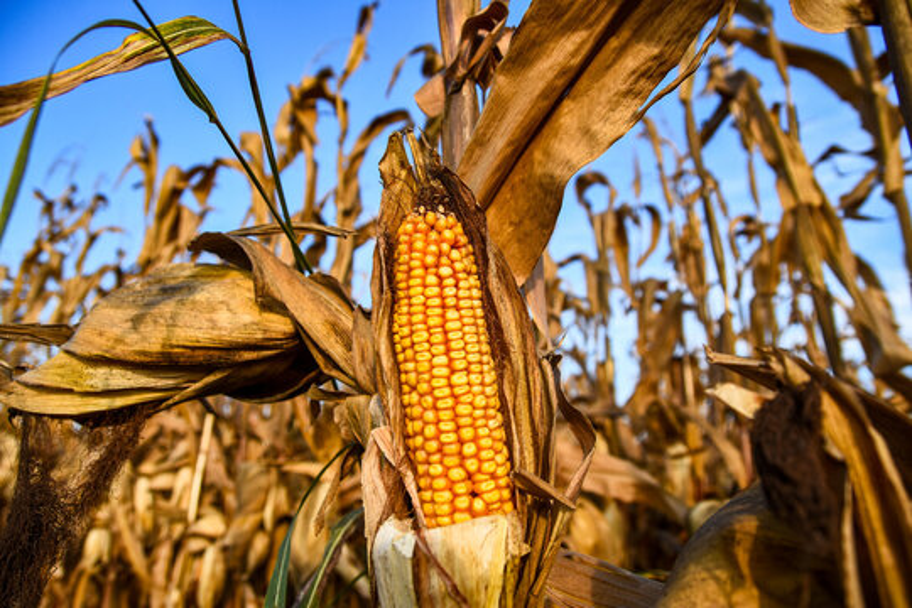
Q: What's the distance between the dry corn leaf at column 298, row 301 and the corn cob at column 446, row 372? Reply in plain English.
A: I get 106 millimetres.
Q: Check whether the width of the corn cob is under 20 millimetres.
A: no
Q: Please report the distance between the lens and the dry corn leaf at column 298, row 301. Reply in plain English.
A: 397 millimetres from the camera.
